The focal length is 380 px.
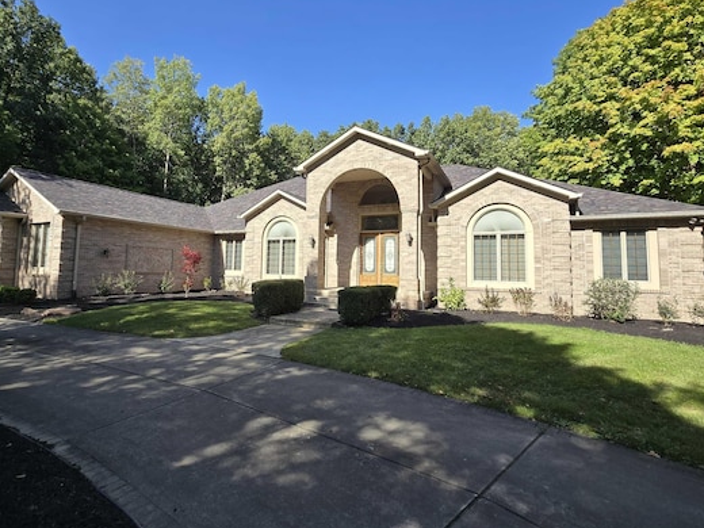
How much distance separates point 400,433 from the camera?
4571 mm

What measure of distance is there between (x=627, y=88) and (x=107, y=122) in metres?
34.6

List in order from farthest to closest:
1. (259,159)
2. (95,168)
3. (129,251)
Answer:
1. (259,159)
2. (95,168)
3. (129,251)

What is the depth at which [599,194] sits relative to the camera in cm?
1556

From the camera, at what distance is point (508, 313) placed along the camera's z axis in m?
13.9

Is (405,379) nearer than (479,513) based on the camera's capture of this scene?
No

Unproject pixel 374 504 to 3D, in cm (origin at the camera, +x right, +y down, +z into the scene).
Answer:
(16, 192, 322)

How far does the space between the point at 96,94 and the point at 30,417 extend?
35.5 meters

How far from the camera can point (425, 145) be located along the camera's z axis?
4211 cm

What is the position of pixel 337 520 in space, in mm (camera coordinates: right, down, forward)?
(-121, 1922, 3000)

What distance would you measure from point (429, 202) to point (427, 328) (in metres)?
6.67

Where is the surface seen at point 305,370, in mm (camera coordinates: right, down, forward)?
(-875, 1914, 7047)

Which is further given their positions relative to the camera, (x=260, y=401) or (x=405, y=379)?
(x=405, y=379)

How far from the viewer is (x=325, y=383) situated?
631cm

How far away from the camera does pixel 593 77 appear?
21977 mm

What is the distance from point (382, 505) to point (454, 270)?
12.4 m

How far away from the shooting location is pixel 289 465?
12.4ft

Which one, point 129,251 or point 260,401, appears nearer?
point 260,401

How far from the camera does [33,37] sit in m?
25.4

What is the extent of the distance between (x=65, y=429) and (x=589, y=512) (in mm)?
5332

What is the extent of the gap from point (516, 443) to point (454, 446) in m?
0.73

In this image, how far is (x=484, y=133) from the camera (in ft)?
154

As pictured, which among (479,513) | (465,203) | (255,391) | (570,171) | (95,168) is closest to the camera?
(479,513)
